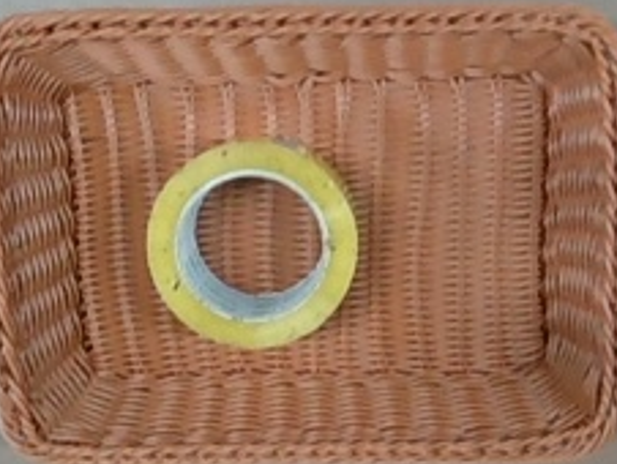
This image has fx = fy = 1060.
Prompt: After a pan to centre the tape that goes twice as far as needed, on which side of centre does the tape end up, right or left?
Response: right

Prompt: In a smallest-to-largest lineup, would putting the brown basket at pixel [473, 126] after the tape be a mistake?
Response: no

